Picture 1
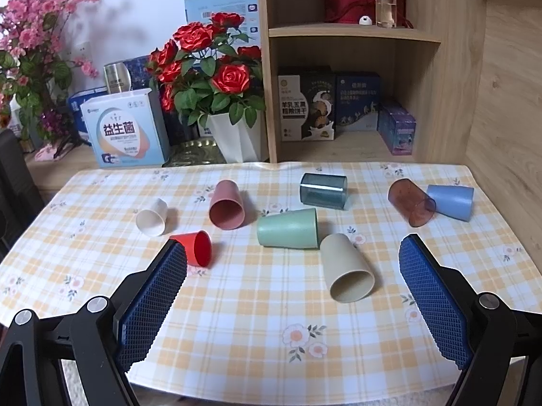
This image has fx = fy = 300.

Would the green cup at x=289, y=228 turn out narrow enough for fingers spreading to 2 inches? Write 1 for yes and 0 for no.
0
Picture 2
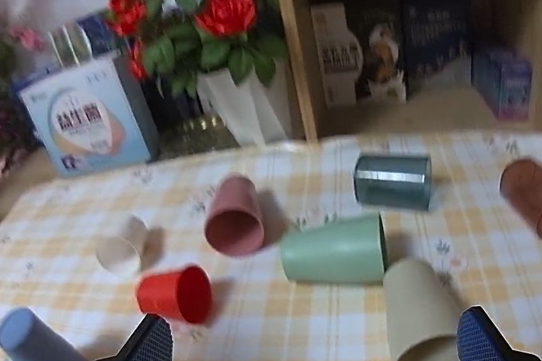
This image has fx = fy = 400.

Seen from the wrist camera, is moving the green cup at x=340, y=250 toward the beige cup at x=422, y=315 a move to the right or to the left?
right
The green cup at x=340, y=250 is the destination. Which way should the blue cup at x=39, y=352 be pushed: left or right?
right
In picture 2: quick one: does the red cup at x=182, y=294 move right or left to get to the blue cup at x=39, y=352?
left
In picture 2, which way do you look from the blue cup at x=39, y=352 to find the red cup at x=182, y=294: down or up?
up
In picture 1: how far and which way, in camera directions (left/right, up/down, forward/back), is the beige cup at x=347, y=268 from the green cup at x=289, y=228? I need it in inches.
right 3.2, down 1.5, back 3.9
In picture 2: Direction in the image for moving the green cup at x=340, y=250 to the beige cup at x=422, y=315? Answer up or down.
down
